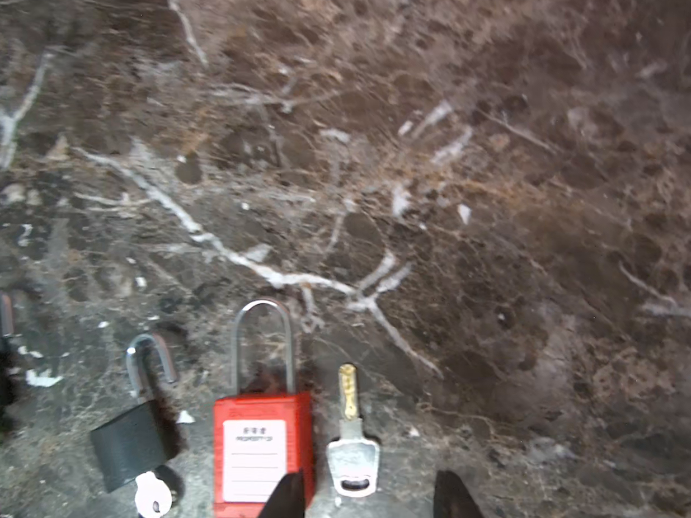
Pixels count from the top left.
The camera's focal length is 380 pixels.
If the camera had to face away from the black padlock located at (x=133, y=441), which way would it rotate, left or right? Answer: Right.
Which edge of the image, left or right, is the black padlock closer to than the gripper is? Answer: Left.
